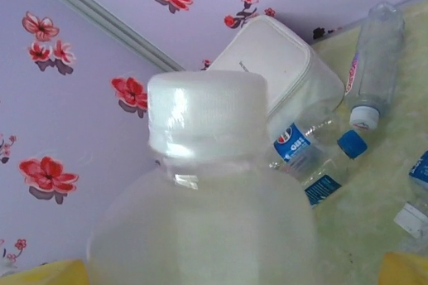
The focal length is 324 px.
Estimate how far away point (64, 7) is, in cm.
72.8
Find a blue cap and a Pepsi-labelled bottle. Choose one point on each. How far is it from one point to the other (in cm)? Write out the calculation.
Blue cap: at (350, 144), depth ≈ 37.7 cm
Pepsi-labelled bottle: at (295, 141), depth ≈ 42.4 cm
Difference in the image plane ≈ 5.5 cm
Depth difference = 42.4 − 37.7 = 4.7 cm
Total distance = √(difference in the image plane² + depth difference²) = √(5.5² + 4.7²) = 7.2 cm
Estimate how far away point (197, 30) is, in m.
0.719
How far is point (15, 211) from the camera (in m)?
0.635
